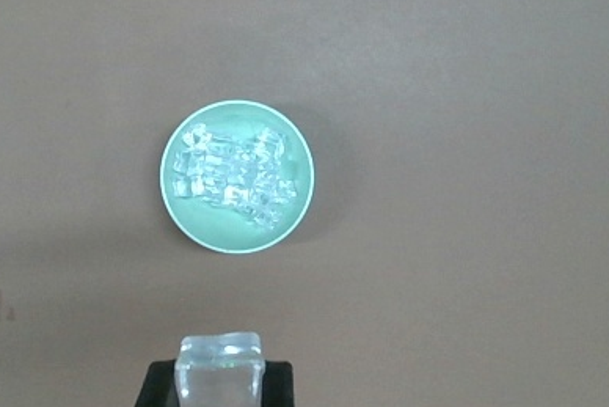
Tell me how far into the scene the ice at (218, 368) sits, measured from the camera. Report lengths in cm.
15.0
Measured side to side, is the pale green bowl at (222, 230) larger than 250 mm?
No.
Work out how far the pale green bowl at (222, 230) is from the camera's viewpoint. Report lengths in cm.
56.0
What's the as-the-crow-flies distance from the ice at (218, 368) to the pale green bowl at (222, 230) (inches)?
16.2
